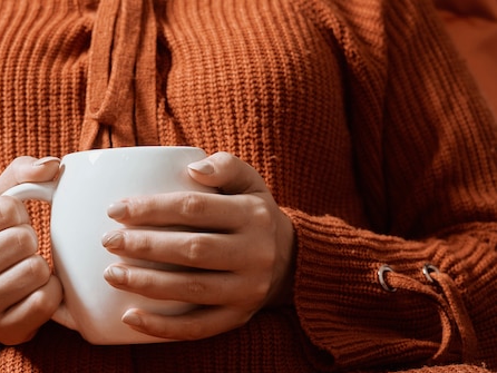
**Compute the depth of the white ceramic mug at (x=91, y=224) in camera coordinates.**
Around 66.1 centimeters.

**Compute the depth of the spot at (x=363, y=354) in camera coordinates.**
Around 76.4 centimeters.

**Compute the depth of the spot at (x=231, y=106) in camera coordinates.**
Around 81.1 centimeters.

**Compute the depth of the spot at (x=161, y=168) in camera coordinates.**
Around 66.0 centimeters.

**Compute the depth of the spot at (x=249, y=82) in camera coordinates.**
Around 81.3 centimeters.

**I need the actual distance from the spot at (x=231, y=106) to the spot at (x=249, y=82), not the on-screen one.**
2.0 centimeters

